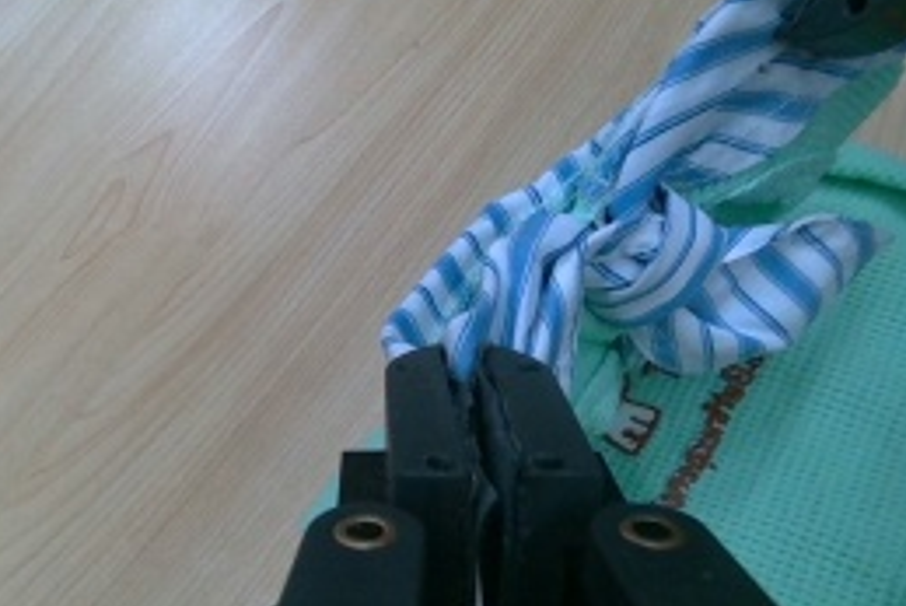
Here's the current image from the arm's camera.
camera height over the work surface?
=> The camera is 195 mm above the work surface.
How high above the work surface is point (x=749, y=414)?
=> Point (x=749, y=414) is 0 mm above the work surface.
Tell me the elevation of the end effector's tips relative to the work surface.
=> The tool tip's height over the work surface is 90 mm.
